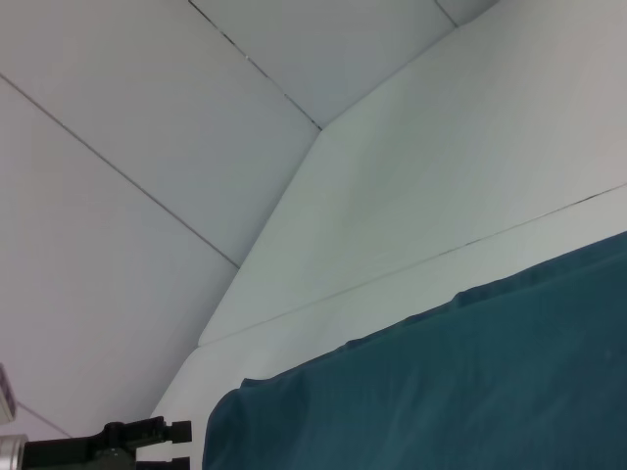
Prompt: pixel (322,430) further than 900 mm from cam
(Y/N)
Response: N

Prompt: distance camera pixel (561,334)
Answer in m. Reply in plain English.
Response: In camera coordinates, pixel (561,334) has a depth of 0.366 m.

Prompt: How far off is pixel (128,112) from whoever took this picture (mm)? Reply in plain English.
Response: The distance from the camera to pixel (128,112) is 1086 mm.

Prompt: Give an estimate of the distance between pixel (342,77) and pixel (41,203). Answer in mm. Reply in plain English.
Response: The straight-line distance between pixel (342,77) and pixel (41,203) is 606 mm.

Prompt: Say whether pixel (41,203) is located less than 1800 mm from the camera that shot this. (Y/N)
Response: Y

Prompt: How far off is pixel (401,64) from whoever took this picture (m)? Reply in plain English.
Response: In this image, the depth of pixel (401,64) is roughly 1.121 m.

